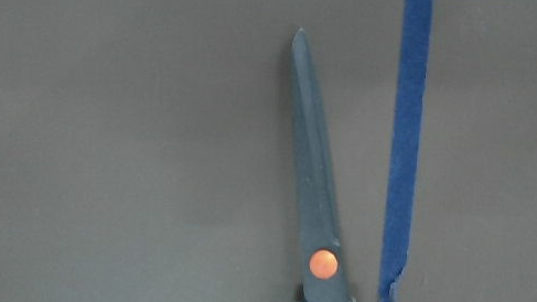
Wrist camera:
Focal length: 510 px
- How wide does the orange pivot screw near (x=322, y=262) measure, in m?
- 0.010 m
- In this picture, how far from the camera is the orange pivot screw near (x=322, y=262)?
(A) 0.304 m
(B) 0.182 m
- B
